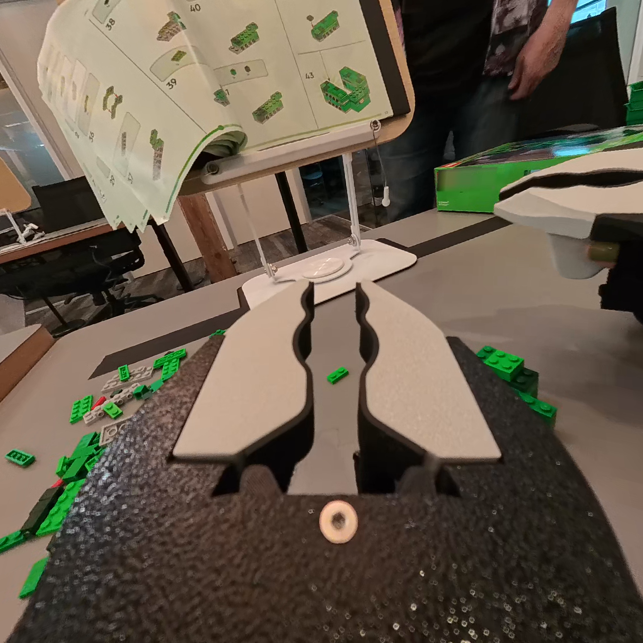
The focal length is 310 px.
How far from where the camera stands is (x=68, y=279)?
1.899 meters

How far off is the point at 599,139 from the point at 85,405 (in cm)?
69.3

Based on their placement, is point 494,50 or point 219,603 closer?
point 219,603

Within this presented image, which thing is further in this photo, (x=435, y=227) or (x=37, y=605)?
(x=435, y=227)

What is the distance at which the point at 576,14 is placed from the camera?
3274 millimetres

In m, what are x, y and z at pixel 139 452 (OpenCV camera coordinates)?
(-0.036, 0.026, 0.066)

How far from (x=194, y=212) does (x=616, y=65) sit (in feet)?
7.576

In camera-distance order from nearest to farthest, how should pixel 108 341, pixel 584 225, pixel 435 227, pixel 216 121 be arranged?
1. pixel 584 225
2. pixel 216 121
3. pixel 108 341
4. pixel 435 227

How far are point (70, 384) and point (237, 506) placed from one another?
1.318 feet

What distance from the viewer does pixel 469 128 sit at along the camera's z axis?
830 mm

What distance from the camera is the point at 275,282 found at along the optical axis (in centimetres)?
45.3

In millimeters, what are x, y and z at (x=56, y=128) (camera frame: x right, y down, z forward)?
(-2396, -1765, 2853)

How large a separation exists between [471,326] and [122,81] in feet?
1.228

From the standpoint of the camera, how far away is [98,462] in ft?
0.214

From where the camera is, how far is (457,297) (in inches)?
11.95

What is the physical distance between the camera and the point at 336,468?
0.607 ft

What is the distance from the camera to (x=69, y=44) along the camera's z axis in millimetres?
290

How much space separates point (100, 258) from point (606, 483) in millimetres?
1767

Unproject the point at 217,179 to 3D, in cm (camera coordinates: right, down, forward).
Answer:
(-11.0, -15.3, 33.0)

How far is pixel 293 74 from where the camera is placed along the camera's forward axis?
0.329 meters

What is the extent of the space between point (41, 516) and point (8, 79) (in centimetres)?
397.6

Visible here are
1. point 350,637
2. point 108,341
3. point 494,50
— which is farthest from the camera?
point 494,50

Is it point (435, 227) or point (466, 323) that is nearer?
point (466, 323)
